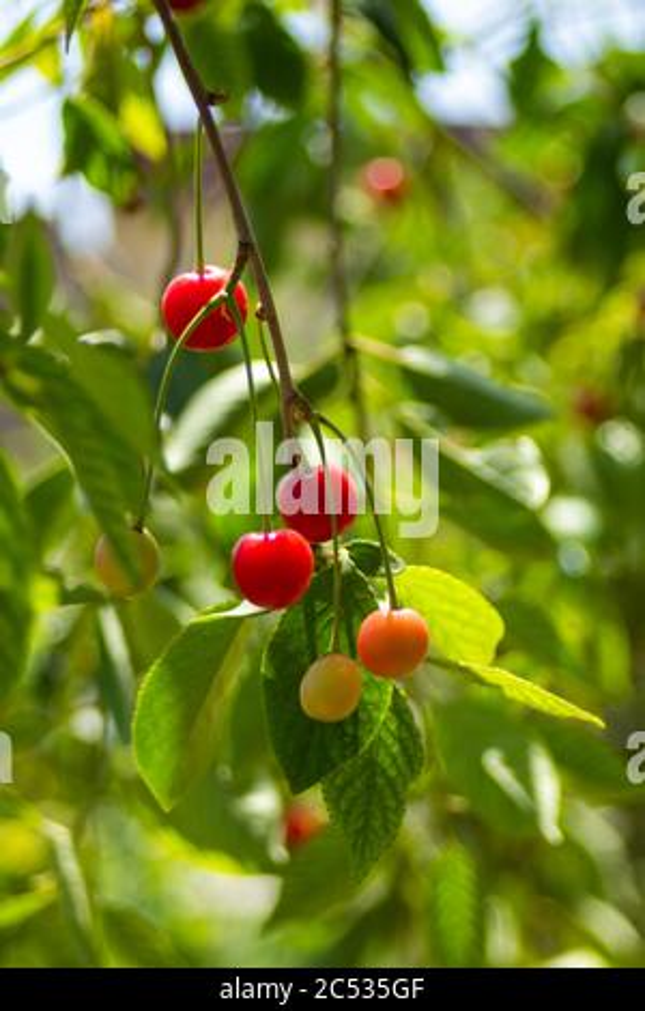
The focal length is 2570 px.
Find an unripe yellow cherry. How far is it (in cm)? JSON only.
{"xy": [119, 571], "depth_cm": 57.6}
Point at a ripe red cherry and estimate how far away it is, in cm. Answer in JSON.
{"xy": [194, 302], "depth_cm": 58.5}
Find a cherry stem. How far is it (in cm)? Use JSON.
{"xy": [252, 392], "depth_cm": 56.2}
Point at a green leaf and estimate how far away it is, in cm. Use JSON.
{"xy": [287, 676], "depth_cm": 56.6}
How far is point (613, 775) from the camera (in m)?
0.79
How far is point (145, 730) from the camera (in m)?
0.59
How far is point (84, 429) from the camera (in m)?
0.57
